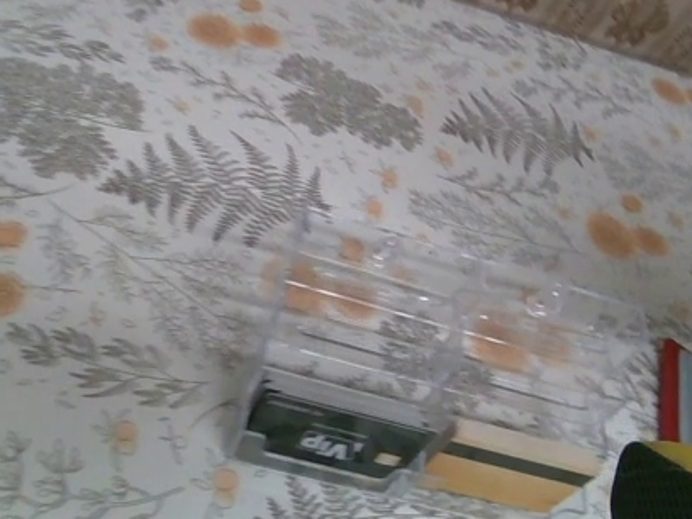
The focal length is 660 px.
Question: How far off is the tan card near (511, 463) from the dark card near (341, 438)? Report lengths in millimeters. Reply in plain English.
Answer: Between the dark card near (341, 438) and the tan card near (511, 463), the distance is 94 mm.

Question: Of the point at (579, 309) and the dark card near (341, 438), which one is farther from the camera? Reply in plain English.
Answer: Of the dark card near (341, 438) and the point at (579, 309), the camera is farther from the point at (579, 309).

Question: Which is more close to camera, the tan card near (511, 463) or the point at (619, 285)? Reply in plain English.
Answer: The nearer to the camera, of the tan card near (511, 463) and the point at (619, 285), is the tan card near (511, 463).

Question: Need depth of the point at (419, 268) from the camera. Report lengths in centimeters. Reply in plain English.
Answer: Along the camera's viewing axis, the point at (419, 268) is 46.9 cm out.

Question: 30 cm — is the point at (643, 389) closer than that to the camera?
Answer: No

